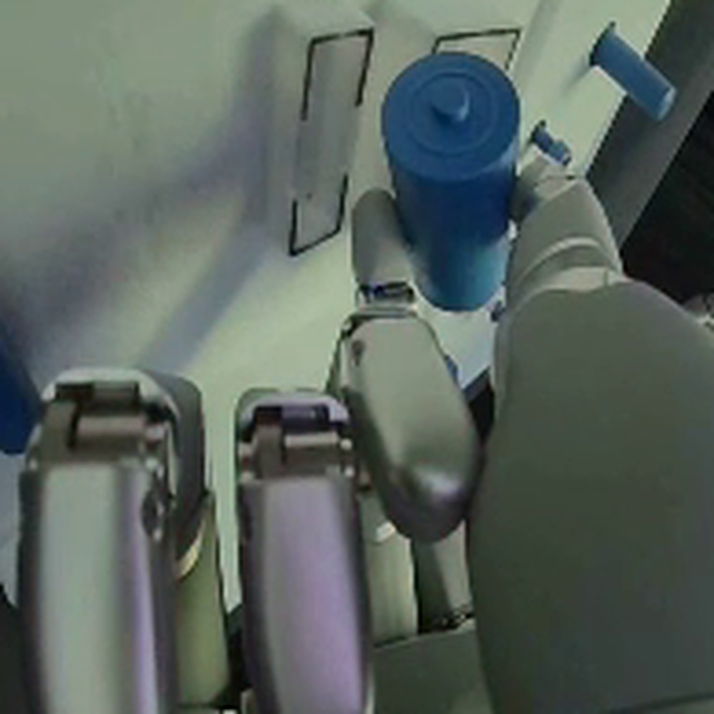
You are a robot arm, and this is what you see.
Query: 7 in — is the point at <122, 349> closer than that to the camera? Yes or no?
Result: yes
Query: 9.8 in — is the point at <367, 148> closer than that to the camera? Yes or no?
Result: yes
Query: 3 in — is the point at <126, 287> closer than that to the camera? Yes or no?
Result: no
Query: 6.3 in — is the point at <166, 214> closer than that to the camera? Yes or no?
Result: yes
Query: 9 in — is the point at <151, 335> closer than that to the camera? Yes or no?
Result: yes
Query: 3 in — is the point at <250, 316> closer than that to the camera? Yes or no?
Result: no
